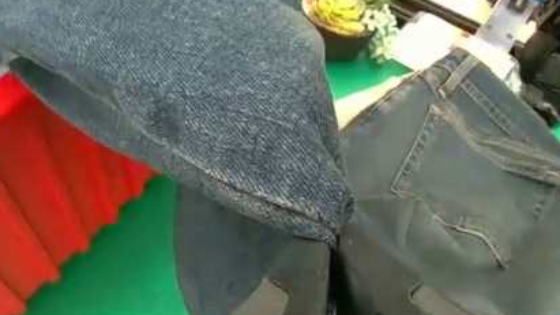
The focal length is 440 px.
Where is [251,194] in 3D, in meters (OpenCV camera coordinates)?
(-0.008, 0.010, 0.117)

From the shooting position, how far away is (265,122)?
0.120 metres

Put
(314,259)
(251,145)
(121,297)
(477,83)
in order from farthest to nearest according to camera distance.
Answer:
(477,83) → (121,297) → (251,145) → (314,259)

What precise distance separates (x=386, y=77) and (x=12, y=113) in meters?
0.446

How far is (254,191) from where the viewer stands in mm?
117

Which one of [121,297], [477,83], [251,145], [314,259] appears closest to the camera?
[314,259]

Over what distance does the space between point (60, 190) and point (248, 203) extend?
8.24 inches

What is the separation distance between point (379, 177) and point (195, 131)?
1.042ft

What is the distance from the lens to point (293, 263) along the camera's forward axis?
0.079 metres

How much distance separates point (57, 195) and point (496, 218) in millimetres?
376

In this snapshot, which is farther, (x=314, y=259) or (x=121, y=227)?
(x=121, y=227)

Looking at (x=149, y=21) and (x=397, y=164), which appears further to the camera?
(x=397, y=164)

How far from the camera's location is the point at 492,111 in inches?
19.37

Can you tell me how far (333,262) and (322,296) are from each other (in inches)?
0.68

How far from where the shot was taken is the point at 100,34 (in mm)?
138

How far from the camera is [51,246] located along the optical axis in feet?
1.037

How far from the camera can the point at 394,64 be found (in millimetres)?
575

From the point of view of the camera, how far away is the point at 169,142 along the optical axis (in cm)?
12.7

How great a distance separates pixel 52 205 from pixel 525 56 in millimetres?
545

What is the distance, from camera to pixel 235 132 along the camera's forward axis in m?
0.121

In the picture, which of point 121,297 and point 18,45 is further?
point 121,297

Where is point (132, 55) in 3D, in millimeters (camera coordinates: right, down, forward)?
(-44, -31, 133)

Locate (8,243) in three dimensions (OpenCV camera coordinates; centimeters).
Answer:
(-16.7, 5.3, 26.7)
